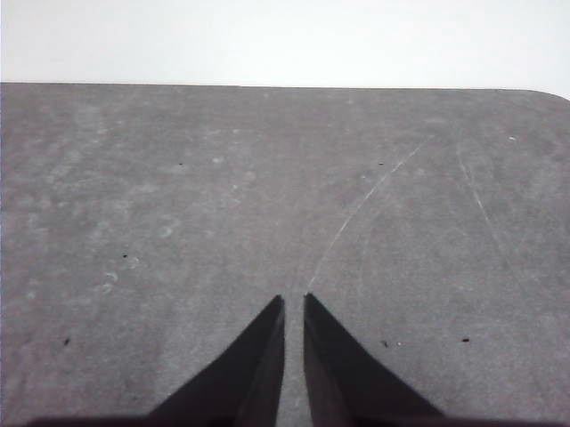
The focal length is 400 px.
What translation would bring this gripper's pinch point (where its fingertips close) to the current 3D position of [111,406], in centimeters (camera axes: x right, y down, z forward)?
(-9.7, 7.4, 9.1)

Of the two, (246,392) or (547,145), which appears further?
(547,145)

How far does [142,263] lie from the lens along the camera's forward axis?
308mm

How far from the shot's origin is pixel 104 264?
30.5 cm

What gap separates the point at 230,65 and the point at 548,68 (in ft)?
1.778

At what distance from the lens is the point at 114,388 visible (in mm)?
223

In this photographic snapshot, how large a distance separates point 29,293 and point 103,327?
6.7 centimetres

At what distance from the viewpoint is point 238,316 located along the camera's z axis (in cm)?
26.9

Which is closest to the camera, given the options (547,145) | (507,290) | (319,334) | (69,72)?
(319,334)

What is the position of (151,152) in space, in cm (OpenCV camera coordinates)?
(-16.2, -6.9, 46.6)

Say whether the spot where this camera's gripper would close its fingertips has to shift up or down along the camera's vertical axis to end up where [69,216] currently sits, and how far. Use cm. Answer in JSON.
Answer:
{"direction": "up", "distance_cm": 2.6}

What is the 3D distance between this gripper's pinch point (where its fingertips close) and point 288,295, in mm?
165

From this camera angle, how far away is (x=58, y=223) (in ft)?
1.135

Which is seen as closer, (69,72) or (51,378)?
(51,378)

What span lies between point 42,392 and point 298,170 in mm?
304

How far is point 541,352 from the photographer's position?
0.831ft

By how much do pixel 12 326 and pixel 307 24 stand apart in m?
0.565

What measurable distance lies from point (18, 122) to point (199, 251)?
37.6 centimetres

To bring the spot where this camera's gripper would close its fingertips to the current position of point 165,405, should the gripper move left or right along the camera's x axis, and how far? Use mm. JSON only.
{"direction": "left", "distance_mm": 23}

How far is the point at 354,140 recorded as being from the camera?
51.5cm

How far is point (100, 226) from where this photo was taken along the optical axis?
345 millimetres

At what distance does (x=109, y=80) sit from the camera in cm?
67.3

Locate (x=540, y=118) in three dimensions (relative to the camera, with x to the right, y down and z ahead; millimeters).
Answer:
(376, -142, 612)

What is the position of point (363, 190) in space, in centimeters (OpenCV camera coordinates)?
(7.4, -2.2, 41.1)

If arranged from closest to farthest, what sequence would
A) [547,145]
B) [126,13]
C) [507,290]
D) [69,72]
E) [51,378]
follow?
[51,378]
[507,290]
[547,145]
[126,13]
[69,72]

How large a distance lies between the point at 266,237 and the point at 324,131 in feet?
0.806

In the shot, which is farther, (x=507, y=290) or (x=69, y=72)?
(x=69, y=72)
